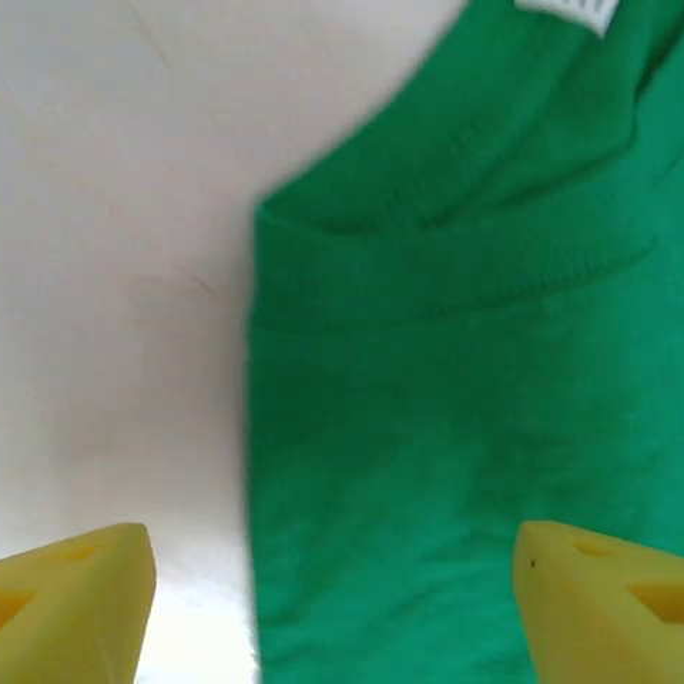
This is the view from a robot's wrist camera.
For the arm to point straight at the green cloth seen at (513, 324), its up/down shift in the gripper's own frame is twenty millimetres up.
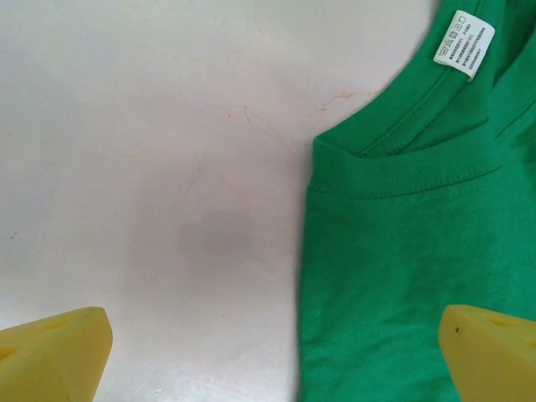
For the arm to point straight at the white label, its up/down shift in the gripper's own frame is seventy-five millimetres up.
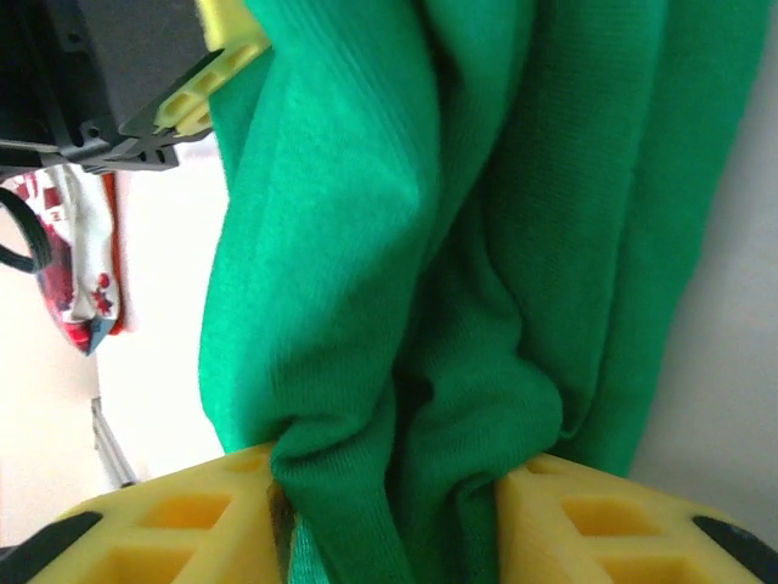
For the arm to point straight at the green cloth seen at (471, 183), its up/down shift in the gripper's own frame is fifty-five millimetres up.
